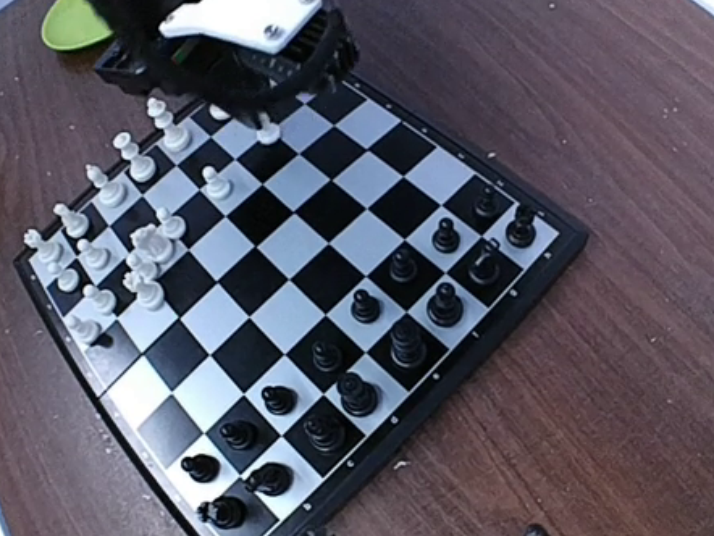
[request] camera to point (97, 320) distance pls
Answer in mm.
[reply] I'd estimate 323 millimetres.
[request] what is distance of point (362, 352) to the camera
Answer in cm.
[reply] Estimated at 29.1 centimetres.
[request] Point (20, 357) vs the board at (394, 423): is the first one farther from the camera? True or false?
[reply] True.
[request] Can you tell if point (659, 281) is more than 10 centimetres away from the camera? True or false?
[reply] True.
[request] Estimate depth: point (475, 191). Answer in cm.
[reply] Looks like 32.5 centimetres.
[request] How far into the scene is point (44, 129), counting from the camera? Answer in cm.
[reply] 43.5 centimetres or so.
